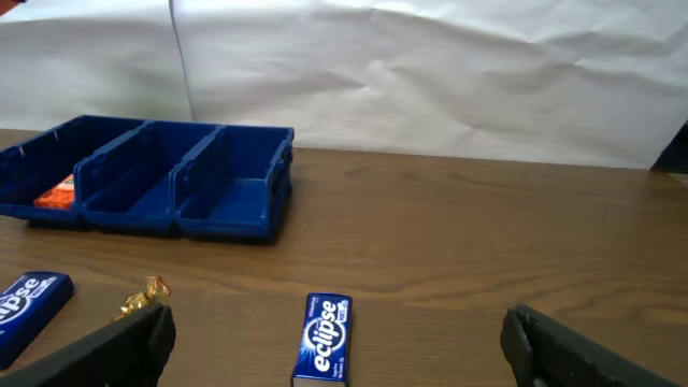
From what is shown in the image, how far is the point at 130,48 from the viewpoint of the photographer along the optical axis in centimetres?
54.5

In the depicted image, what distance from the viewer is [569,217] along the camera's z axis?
47.0 cm

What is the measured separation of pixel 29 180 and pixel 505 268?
54.1 cm

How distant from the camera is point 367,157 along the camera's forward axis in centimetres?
60.2

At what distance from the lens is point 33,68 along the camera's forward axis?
576 millimetres

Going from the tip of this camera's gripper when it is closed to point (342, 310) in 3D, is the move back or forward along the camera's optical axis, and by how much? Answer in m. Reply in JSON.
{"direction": "forward", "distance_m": 0.185}

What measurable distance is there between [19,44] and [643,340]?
0.894m

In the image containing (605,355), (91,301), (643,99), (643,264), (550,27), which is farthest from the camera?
(643,99)

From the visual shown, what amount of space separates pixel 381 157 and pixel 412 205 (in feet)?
0.508

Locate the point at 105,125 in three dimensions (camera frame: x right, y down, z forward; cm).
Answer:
(-32.7, -9.9, 48.4)

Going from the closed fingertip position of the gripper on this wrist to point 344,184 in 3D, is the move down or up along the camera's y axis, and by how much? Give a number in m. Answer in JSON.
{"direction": "up", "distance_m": 0.049}

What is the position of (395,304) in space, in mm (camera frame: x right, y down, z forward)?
(49, 99, 323)

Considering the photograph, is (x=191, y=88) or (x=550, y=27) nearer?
(x=550, y=27)

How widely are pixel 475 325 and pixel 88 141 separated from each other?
0.534 meters

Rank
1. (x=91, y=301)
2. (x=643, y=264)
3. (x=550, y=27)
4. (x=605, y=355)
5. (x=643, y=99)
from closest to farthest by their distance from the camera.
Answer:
(x=605, y=355) < (x=91, y=301) < (x=643, y=264) < (x=550, y=27) < (x=643, y=99)

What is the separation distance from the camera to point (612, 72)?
532 millimetres

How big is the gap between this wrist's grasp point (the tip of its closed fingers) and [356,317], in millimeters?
223

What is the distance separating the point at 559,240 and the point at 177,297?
0.427m

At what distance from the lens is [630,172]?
602 millimetres

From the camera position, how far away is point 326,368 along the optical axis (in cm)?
24.3

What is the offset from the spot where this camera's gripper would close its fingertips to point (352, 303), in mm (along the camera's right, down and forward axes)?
(9, 67, 222)

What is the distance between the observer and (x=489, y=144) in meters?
0.602

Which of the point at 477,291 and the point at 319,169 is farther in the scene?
the point at 319,169

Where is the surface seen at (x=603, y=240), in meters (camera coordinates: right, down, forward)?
(0.321, 0.053, 0.428)

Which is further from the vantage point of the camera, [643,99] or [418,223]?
[643,99]

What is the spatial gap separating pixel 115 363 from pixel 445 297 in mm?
306

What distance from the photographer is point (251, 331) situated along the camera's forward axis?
0.291 metres
